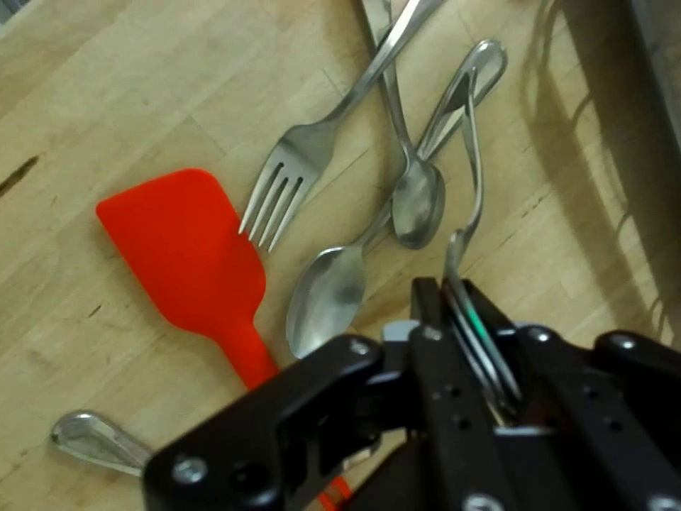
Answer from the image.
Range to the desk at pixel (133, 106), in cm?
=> roughly 22.7 centimetres
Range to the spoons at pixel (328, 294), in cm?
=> roughly 27.6 centimetres
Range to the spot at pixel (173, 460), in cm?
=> roughly 8.6 centimetres
